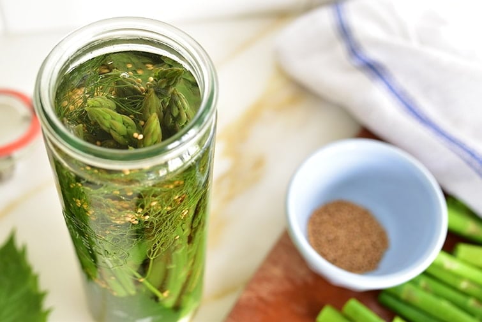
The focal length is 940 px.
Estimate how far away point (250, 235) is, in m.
0.589
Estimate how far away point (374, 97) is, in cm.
61.6
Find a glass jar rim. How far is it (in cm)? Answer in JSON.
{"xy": [122, 154], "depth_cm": 40.1}
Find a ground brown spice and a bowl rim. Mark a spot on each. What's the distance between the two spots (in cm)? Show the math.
Ground brown spice: pixel (347, 236), depth ≈ 58.3 cm
Bowl rim: pixel (362, 278), depth ≈ 52.7 cm
Gap in the image plane ≈ 1.9 cm
Depth gap = 58.3 - 52.7 = 5.6 cm
Straight-line distance = sqrt(gap in the image plane^2 + depth gap^2) = sqrt(1.9^2 + 5.6^2) = 5.9 cm
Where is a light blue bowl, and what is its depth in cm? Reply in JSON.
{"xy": [379, 196], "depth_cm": 60.9}
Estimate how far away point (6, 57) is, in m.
0.637
